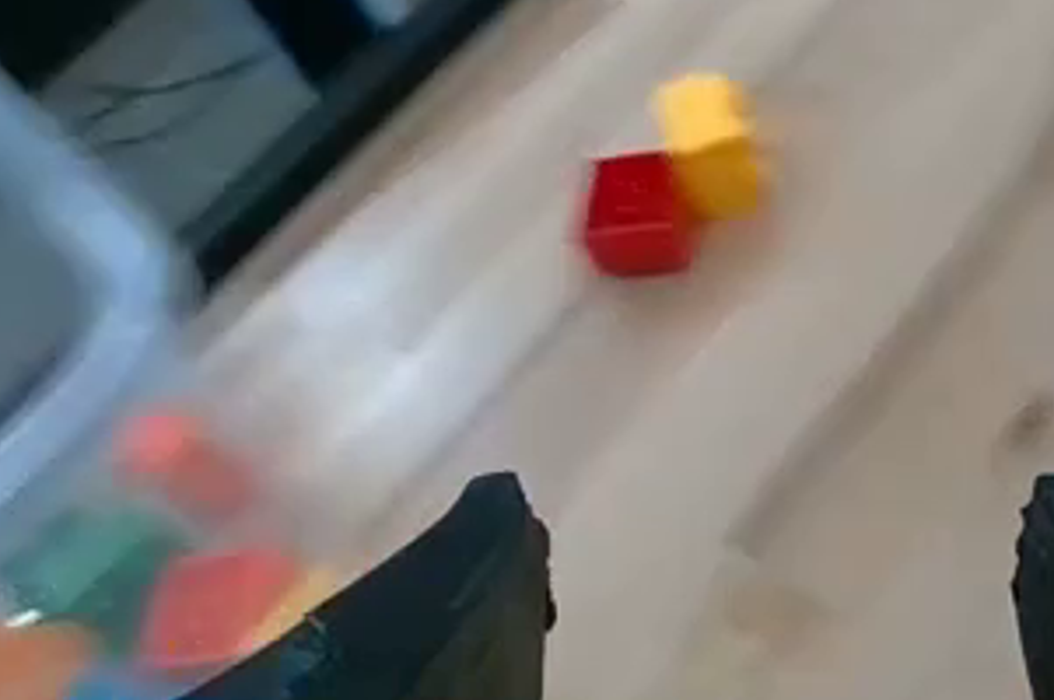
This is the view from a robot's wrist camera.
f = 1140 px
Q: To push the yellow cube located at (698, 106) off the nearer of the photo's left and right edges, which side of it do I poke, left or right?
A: left
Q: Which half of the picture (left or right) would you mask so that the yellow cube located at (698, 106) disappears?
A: right
